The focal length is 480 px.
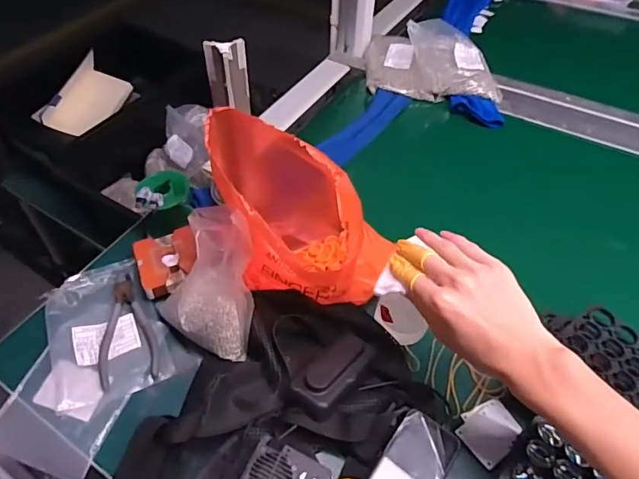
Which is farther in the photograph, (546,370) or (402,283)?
(402,283)

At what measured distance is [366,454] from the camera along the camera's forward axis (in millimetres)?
469

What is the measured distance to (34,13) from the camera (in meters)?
1.367

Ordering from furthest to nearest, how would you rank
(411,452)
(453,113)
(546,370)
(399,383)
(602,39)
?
(602,39) → (453,113) → (399,383) → (411,452) → (546,370)

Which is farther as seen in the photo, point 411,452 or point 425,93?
point 425,93

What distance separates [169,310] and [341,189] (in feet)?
0.860

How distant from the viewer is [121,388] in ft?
1.680

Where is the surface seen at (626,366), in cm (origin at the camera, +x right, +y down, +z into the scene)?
(29.3, 12.0, 48.2)

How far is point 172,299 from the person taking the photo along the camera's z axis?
21.53 inches

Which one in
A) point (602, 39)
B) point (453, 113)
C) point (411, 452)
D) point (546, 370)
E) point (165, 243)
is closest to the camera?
point (546, 370)

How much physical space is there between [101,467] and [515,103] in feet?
2.745

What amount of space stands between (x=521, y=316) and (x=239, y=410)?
27.5cm

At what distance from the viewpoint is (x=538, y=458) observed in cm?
42.2

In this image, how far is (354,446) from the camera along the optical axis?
18.50 inches

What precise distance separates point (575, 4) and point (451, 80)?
54.0cm

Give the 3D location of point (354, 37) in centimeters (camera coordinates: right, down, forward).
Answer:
(6.9, -40.5, 93.1)

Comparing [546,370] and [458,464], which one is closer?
[546,370]

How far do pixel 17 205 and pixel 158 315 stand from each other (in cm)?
82.7

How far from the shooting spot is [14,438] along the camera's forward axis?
478 mm

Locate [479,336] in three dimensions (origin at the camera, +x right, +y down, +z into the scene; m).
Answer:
(0.128, 0.077, 0.397)

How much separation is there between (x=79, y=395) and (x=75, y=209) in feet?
2.163

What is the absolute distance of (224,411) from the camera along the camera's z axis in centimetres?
47.0

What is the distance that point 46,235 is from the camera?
1237 mm
